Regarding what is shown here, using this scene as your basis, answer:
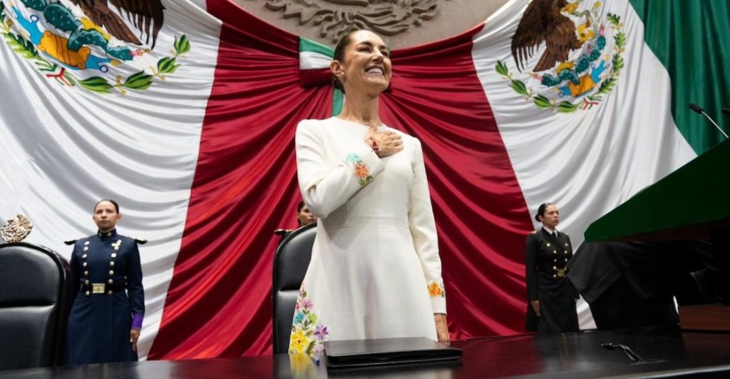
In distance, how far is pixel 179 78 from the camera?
13.2 feet

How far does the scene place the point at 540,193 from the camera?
4629 mm

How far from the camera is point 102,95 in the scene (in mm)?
3797

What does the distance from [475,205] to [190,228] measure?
2.01 m

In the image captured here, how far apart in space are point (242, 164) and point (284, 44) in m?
0.89

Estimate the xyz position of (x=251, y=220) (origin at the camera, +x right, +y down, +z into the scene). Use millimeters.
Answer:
(-736, 203, 3934)

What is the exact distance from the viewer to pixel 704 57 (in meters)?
5.02

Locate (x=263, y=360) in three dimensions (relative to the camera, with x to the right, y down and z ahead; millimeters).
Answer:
(-119, 200, 712)

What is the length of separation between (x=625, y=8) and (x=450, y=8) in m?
1.49

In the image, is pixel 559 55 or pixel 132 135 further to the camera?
pixel 559 55

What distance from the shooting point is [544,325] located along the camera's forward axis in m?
4.09

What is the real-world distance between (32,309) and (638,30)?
5031 millimetres

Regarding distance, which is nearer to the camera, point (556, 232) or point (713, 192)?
point (713, 192)

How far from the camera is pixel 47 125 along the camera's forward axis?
3613mm

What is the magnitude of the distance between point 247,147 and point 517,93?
2137 mm

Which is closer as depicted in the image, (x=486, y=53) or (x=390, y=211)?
(x=390, y=211)

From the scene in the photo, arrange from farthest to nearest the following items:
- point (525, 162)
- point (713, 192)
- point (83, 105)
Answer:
point (525, 162)
point (83, 105)
point (713, 192)

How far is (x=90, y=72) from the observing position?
12.4 ft

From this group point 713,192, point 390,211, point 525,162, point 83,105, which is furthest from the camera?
point 525,162

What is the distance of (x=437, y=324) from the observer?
117 cm

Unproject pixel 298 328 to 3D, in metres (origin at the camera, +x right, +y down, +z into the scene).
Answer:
(-0.12, 0.25, 1.08)

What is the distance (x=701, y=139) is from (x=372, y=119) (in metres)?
4.51

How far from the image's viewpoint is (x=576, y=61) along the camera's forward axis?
4883 mm
